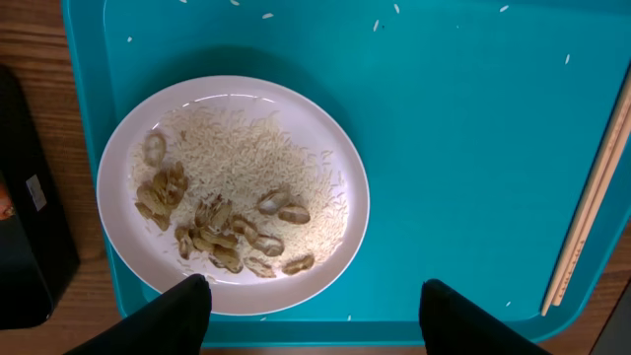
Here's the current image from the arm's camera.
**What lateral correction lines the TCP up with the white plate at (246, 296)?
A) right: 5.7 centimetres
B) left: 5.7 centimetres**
B

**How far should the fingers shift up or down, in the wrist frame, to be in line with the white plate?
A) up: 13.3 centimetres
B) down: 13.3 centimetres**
B

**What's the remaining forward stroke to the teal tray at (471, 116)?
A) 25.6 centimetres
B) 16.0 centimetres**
B

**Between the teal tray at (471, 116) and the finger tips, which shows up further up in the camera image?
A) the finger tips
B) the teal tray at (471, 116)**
B

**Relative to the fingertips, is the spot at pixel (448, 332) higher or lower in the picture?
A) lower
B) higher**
A

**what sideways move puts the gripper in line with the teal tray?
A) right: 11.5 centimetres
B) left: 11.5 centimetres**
A

